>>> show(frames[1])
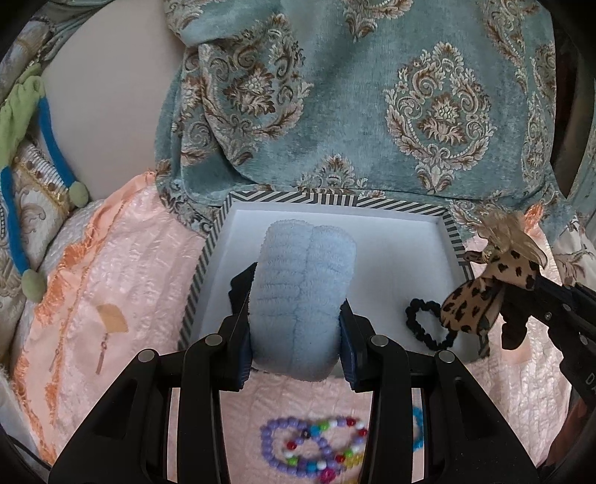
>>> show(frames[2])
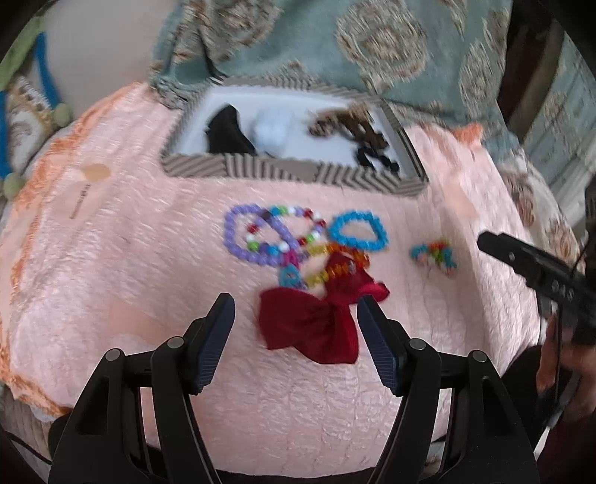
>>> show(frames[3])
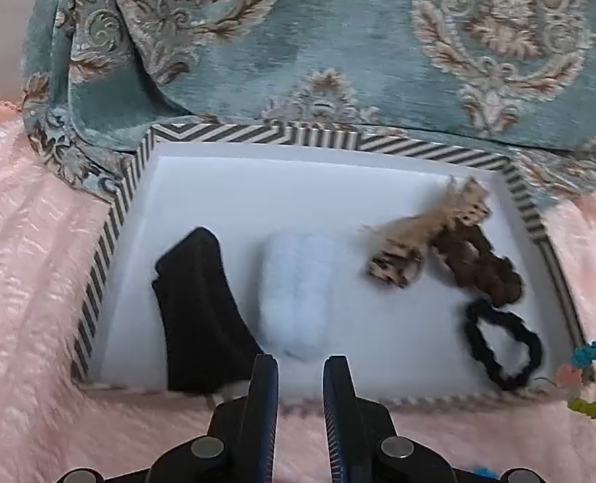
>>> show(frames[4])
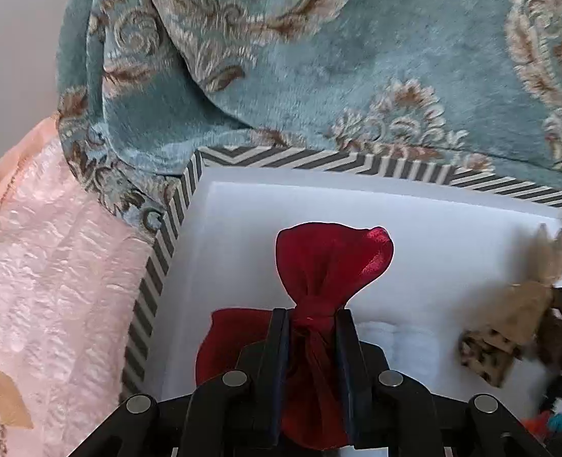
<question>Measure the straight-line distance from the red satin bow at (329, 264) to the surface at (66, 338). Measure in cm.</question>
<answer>18.6 cm</answer>
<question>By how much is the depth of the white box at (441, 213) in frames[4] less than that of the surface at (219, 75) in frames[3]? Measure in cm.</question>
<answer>15.6 cm</answer>
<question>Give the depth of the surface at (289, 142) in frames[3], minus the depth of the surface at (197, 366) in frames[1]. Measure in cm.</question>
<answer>28.6 cm</answer>
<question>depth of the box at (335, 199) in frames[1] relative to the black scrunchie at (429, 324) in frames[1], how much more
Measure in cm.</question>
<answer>8.9 cm</answer>
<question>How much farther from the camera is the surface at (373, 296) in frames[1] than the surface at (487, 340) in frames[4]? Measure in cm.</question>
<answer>11.2 cm</answer>
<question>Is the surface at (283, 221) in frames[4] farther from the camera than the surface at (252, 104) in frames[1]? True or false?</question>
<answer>false</answer>
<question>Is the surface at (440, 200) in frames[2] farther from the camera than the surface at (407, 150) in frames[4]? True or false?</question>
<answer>true</answer>
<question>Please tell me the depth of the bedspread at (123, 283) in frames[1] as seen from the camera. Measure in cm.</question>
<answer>25.9 cm</answer>
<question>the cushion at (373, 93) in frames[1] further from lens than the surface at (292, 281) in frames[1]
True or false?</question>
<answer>true</answer>
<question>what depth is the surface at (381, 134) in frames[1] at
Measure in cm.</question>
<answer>29.5 cm</answer>
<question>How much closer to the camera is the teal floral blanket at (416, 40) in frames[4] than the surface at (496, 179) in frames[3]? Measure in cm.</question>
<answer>18.1 cm</answer>
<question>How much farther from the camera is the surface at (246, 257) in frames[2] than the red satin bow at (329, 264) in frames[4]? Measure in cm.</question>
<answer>7.2 cm</answer>
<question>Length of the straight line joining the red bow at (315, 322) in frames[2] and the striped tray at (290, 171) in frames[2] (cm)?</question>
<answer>16.0 cm</answer>
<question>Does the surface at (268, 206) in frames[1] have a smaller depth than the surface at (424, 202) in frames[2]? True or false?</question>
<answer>false</answer>
